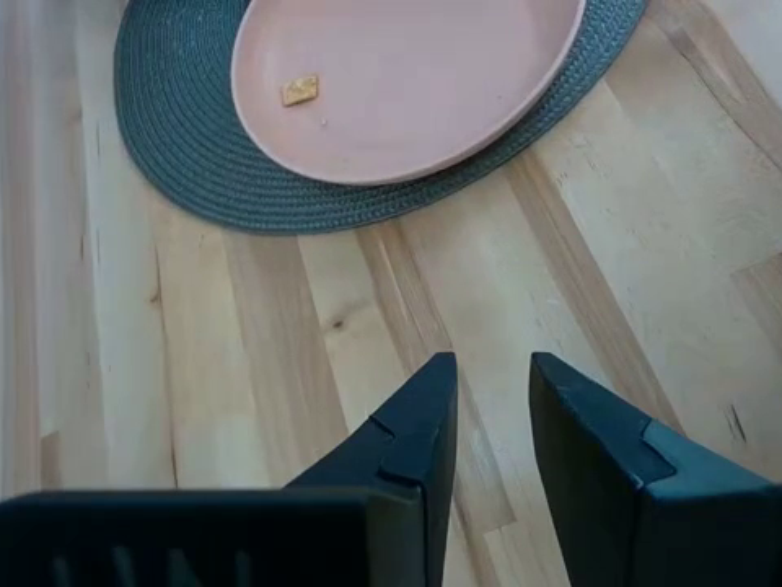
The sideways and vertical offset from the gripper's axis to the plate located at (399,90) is 4.0 centimeters left and 5.7 centimeters up.
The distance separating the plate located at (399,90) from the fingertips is 21.5 centimeters.
